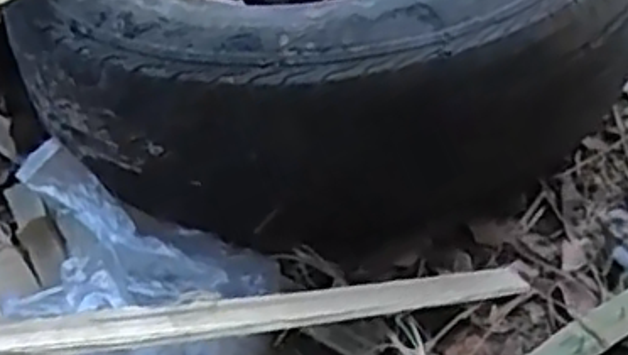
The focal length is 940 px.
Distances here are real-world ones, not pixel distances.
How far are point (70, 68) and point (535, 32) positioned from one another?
13.67 inches

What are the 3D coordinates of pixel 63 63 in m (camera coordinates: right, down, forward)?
(-0.190, -0.087, 0.716)

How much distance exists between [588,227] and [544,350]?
138 millimetres

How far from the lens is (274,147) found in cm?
68.7

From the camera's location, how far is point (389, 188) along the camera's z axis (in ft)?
2.367

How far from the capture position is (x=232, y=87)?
65.2 cm

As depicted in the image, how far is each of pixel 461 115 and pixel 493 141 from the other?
0.141 ft

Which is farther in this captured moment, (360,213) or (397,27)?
(360,213)

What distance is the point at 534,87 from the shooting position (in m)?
0.679

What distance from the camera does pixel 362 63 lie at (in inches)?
25.37

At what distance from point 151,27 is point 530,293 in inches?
13.77

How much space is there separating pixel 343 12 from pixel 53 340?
29.4cm

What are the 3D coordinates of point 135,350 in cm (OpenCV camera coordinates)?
(-11.7, 11.3, 63.8)

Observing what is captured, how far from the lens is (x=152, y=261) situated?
2.193ft

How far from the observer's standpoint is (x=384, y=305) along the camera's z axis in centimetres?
68.4

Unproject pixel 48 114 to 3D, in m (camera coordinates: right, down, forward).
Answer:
(-0.214, -0.052, 0.765)

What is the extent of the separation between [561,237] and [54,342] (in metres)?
0.399

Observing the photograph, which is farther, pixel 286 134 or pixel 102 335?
pixel 286 134

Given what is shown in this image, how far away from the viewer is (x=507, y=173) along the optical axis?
0.764 meters

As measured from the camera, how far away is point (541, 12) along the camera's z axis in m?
0.674
